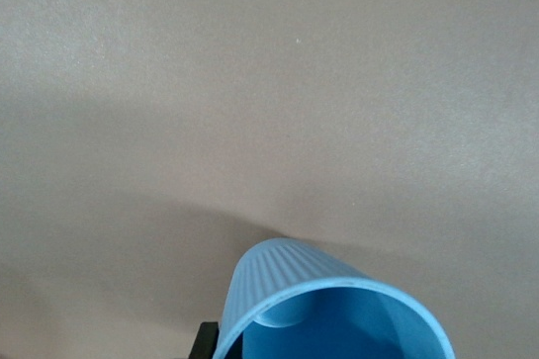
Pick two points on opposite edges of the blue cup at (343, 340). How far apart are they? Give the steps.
Physical size ≈ 7.7 cm
Endpoints: (218, 342), (448, 340)
Size in the image = √((448 - 218)² + (342 - 340)²) = 230 px
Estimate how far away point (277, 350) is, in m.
0.21
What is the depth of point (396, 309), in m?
0.16
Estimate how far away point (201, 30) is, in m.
0.20
